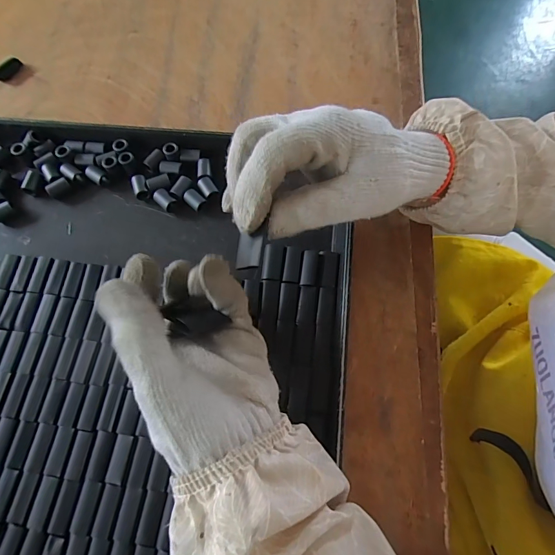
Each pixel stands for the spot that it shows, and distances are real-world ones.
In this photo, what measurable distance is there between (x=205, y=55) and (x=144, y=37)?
83mm

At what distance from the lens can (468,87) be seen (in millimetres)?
1368

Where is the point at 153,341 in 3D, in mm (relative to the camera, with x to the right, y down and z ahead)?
(-61, 32, 179)

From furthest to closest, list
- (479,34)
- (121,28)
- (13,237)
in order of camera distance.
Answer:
(479,34) → (121,28) → (13,237)

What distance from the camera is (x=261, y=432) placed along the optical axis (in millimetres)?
195

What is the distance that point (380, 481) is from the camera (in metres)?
0.258

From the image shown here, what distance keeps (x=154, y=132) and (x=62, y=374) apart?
231 mm

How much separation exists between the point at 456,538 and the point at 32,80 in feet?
2.206

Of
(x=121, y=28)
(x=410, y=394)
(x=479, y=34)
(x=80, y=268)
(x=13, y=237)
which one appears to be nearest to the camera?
(x=410, y=394)

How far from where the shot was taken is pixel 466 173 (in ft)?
0.817

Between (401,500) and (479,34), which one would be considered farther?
(479,34)

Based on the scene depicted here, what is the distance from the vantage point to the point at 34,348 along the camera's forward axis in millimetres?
284

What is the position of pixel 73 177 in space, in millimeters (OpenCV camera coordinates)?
(-195, -96, 347)

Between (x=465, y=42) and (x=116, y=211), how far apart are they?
1596 millimetres

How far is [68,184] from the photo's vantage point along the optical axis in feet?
1.132

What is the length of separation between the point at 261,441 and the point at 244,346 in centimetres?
6.0

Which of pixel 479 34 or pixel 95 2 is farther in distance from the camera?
pixel 479 34

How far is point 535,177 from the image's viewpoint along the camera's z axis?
11.27 inches

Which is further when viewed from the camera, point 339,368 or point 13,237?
point 13,237

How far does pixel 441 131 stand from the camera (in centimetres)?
24.9

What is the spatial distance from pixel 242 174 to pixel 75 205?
0.229 meters

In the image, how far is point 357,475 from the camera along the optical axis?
25.9 cm

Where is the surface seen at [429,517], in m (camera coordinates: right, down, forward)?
(0.104, 0.165, 0.250)
